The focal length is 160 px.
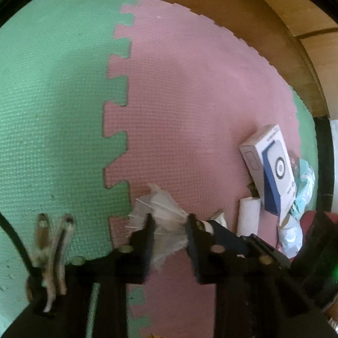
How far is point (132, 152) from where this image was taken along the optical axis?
5.47 inches

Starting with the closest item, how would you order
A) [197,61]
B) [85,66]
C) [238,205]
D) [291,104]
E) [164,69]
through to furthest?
[85,66] < [164,69] < [197,61] < [238,205] < [291,104]

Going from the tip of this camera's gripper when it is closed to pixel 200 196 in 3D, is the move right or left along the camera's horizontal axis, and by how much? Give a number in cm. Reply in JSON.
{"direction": "right", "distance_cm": 3.6}

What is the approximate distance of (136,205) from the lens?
5.45 inches

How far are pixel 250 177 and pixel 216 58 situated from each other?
19.4 centimetres

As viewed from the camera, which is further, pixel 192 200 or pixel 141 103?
pixel 192 200

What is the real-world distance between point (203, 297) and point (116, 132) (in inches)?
10.13

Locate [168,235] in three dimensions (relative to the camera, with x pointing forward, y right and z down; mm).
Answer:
(120, 0, 53)

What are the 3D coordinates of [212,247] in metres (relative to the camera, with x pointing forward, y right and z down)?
(0.082, 0.025, 0.045)

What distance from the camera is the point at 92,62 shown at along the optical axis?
0.116 m

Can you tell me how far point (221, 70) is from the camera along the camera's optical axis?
201 mm

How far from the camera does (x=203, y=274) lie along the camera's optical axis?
6.3 cm

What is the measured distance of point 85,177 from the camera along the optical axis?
0.119 m

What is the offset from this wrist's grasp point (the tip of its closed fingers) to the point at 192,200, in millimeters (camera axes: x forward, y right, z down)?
(42, 25, -7)

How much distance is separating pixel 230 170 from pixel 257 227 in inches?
4.40

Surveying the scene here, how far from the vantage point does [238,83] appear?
21.8 centimetres

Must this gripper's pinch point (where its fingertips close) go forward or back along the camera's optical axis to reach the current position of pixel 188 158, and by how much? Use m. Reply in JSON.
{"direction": "forward", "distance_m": 0.039}

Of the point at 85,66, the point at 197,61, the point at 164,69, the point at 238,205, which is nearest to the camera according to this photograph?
the point at 85,66

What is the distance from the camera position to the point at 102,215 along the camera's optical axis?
0.410ft

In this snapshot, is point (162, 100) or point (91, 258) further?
point (162, 100)

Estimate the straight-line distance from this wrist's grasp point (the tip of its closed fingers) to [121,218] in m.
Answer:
0.043

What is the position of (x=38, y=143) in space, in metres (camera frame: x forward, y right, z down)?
(0.098, -0.108, -0.022)

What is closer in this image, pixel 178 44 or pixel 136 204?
pixel 136 204

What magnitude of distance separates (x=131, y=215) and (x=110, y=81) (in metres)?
0.127

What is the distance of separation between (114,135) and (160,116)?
0.050 meters

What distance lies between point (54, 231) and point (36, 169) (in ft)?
0.179

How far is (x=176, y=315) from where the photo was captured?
0.162 meters
